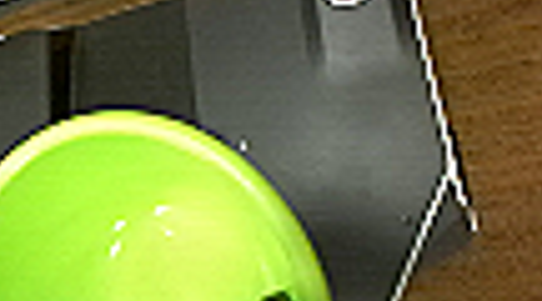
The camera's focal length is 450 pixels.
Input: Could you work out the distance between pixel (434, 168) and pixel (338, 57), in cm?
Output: It comes to 13.1 centimetres.
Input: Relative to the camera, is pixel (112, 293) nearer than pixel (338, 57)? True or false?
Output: true
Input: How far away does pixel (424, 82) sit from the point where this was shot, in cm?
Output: Maybe 41.3 centimetres.
